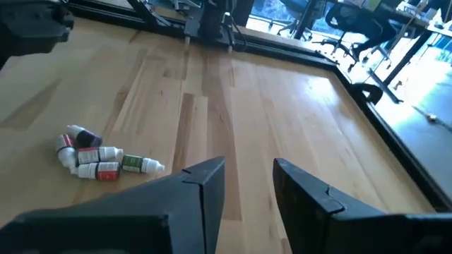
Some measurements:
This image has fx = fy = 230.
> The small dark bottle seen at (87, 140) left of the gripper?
yep
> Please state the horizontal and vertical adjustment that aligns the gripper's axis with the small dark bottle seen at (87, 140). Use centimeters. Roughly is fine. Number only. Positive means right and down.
-18, 6
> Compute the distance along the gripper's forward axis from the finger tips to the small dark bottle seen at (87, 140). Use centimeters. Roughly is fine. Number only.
16
